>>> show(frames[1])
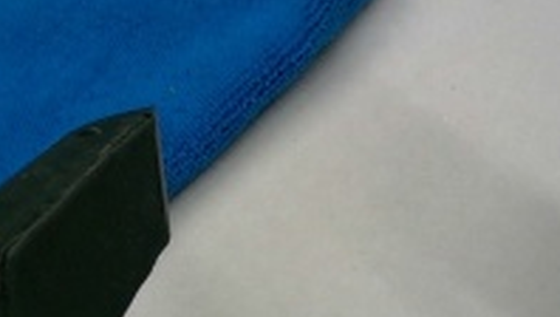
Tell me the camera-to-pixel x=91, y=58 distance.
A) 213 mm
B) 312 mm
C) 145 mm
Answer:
A
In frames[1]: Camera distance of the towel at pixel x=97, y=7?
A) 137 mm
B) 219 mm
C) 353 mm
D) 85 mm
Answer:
B
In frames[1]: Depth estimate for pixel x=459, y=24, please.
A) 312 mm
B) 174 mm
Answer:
B
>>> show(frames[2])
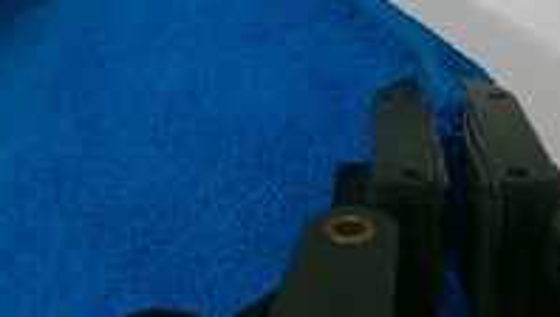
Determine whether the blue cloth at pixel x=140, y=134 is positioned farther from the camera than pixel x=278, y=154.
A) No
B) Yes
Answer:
B
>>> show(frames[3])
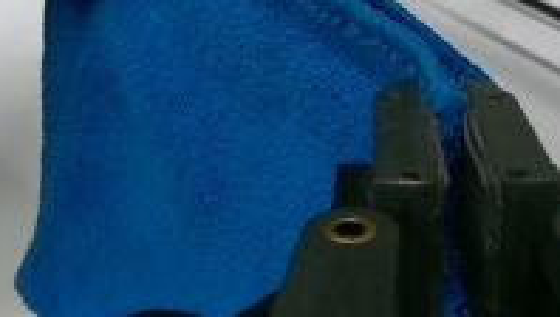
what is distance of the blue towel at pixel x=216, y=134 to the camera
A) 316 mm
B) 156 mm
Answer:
B
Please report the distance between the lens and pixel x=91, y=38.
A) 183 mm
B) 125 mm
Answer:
A
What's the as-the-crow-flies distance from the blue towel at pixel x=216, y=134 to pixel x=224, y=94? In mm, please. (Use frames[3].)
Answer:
10 mm.
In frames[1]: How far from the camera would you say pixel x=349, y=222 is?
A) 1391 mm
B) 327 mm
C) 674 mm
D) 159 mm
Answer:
D
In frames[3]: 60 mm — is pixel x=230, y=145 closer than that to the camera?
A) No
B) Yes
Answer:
A
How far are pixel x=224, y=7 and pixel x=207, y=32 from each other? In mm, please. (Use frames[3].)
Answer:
8 mm.
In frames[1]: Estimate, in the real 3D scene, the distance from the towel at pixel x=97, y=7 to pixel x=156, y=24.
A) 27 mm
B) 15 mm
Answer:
A
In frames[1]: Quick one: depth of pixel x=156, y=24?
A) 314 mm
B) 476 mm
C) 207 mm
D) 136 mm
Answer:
C
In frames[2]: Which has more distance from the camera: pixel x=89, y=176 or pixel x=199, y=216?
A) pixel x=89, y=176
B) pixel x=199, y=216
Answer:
A
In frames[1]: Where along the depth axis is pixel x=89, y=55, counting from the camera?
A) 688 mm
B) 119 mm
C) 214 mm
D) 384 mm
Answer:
C
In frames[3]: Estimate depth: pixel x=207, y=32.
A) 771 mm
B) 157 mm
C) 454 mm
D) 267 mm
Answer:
B
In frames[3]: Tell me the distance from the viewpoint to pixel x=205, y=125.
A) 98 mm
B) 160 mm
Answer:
B
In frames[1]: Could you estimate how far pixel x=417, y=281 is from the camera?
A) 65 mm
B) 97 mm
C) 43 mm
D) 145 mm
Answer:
D
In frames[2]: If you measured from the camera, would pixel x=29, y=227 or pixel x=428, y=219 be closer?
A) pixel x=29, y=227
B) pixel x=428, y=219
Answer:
B
